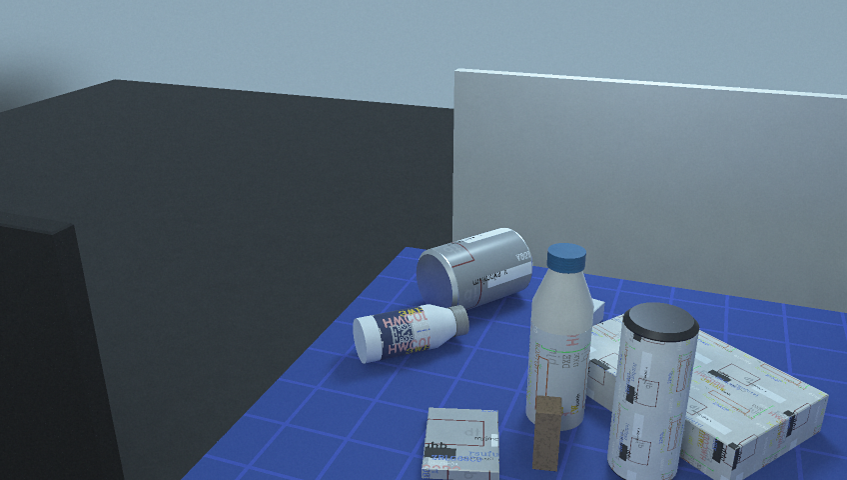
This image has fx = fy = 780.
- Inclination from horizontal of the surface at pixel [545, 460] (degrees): 90 deg
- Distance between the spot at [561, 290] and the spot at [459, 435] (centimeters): 14 cm
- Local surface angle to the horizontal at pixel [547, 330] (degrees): 89 deg
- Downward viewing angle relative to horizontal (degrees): 24 deg
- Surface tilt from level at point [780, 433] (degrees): 90 deg
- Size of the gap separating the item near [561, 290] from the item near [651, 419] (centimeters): 4 cm
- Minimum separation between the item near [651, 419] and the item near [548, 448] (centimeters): 4 cm
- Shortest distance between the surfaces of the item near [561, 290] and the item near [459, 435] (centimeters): 3 cm
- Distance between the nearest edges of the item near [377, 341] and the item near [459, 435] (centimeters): 9 cm
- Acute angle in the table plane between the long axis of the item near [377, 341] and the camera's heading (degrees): 68 deg
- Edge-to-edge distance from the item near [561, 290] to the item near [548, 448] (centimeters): 3 cm
